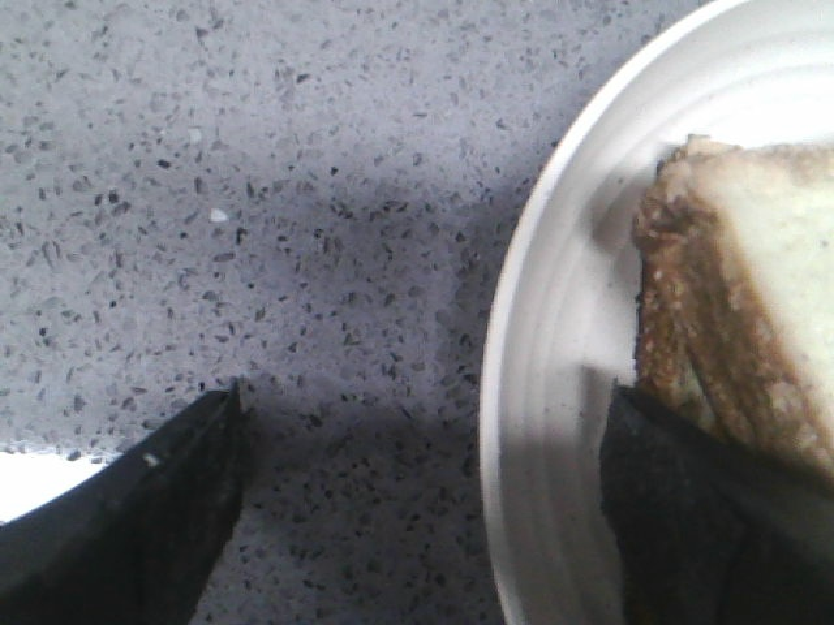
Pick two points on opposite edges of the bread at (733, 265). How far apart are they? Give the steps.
True size: about 4.8 cm
Edge pixels: (733, 146), (733, 439)
Apparent size = 439 - 146 = 293 px
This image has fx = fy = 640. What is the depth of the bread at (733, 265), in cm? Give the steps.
Depth = focal length * true size / apparent size = 640 * 4.8 / 293 = 10.5 cm
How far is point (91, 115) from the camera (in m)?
0.13
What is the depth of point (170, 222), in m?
0.13
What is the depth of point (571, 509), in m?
0.13
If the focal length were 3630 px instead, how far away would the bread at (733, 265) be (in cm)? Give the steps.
Depth = focal length * true size / apparent size = 3630 * 4.8 / 293 = 59.5 cm
